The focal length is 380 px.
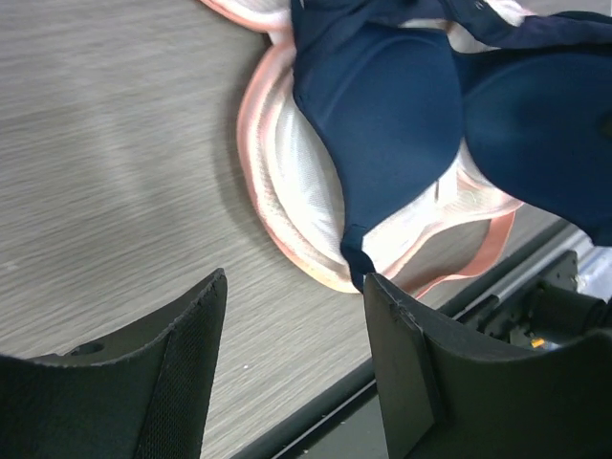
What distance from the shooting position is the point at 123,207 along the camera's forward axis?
0.633ft

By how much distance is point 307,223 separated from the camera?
232mm

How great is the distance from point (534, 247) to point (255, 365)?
361 millimetres

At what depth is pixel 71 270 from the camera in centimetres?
18.5

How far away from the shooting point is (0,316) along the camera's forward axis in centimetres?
17.2

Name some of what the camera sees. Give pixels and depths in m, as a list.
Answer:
- bra [382, 105]: 0.229 m

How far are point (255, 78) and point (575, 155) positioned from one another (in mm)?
223

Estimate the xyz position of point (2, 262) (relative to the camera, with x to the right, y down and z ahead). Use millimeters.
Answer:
(-139, 14, 169)

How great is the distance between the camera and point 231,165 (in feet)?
0.73

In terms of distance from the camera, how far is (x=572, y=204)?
264 mm

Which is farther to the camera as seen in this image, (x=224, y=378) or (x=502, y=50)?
(x=502, y=50)

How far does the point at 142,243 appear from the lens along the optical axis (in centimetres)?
20.1

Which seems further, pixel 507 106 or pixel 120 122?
pixel 507 106

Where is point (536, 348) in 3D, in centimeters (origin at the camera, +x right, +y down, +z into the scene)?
(26.6, 13.5, 43.0)

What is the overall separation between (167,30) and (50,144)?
0.267ft

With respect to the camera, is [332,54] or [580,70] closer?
[332,54]

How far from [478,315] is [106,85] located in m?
0.38

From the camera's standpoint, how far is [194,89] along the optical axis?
0.20 meters
